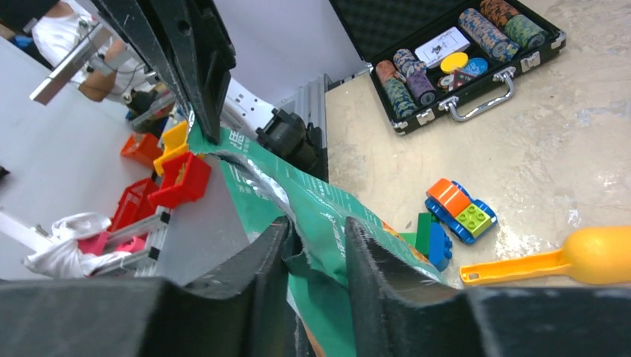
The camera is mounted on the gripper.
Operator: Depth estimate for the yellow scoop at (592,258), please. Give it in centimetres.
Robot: 34cm
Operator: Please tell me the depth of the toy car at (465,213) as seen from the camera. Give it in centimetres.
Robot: 43cm
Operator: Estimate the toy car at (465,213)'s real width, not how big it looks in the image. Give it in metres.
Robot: 0.05m
